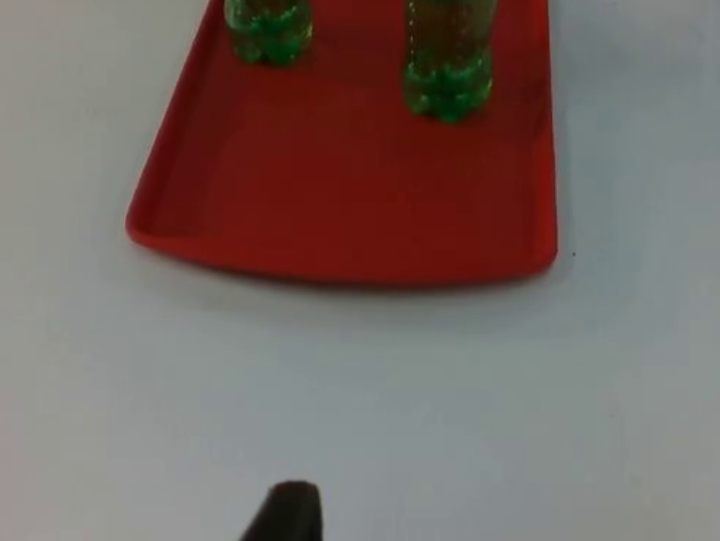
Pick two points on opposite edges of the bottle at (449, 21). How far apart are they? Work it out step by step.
True size ≈ 5.4 cm
Edge pixels: (408, 21), (492, 22)
Size in the image = √((492 - 408)² + (22 - 21)²) = 84 px
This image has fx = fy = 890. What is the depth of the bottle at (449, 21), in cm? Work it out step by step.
Distance from the camera = focal length × true size / size in the image = 890 × 5.4 / 84 = 57.2 cm
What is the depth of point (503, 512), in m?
0.421
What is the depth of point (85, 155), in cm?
59.5
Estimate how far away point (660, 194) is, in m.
0.562
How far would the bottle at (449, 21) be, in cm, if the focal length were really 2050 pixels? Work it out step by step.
Distance from the camera = focal length × true size / size in the image = 2050 × 5.4 / 84 = 131.8 cm
